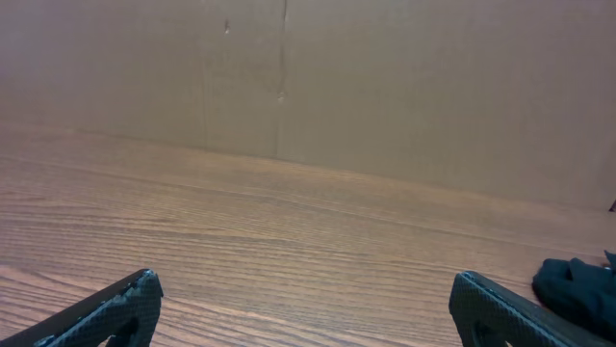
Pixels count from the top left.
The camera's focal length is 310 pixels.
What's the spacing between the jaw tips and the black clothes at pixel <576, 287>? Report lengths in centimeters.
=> From the end effector fingertips to the black clothes at pixel <576, 287> it is 42.5 cm.
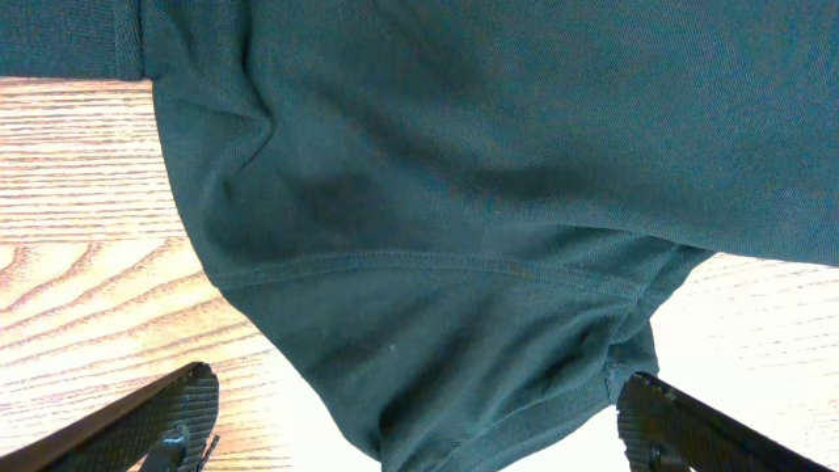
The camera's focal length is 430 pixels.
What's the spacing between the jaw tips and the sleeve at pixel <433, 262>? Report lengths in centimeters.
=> From the end effector fingertips to the sleeve at pixel <433, 262> it is 9.4 cm.
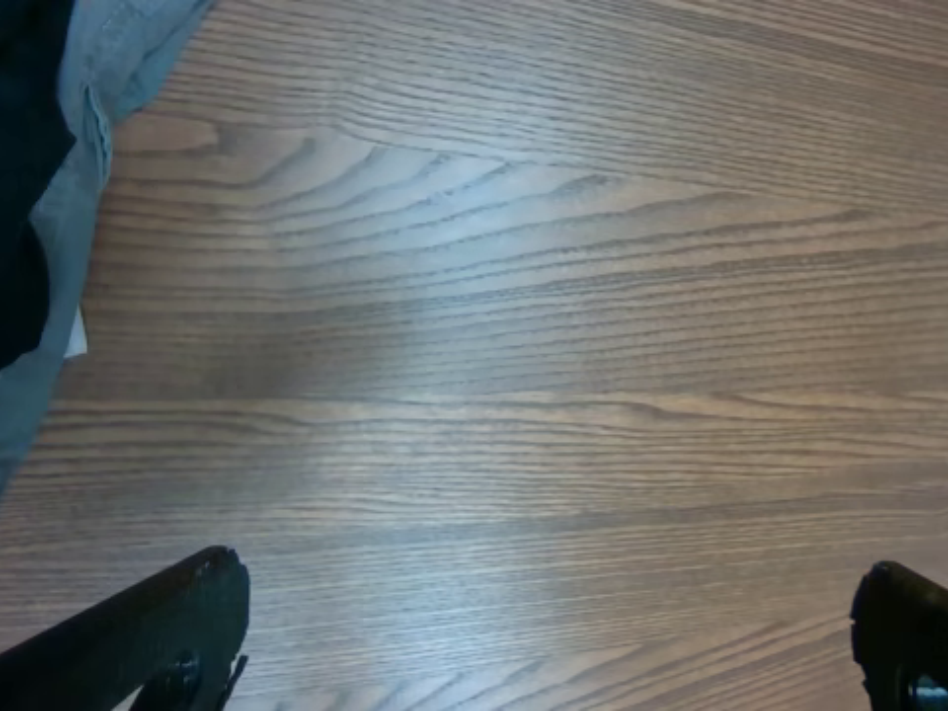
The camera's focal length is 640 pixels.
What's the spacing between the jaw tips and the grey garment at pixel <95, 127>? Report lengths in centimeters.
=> From the end effector fingertips to the grey garment at pixel <95, 127> it is 23.4 cm.
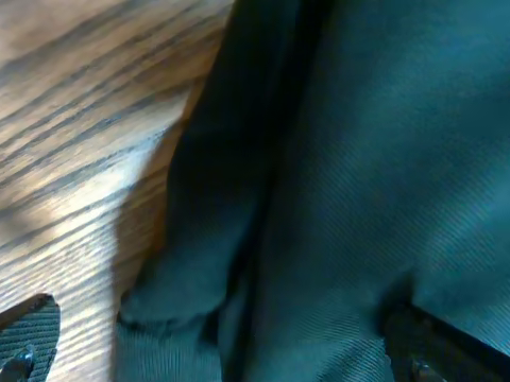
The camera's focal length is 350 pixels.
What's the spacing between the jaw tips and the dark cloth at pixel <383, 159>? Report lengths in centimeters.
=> From the end effector fingertips to the dark cloth at pixel <383, 159> it is 5.8 cm.
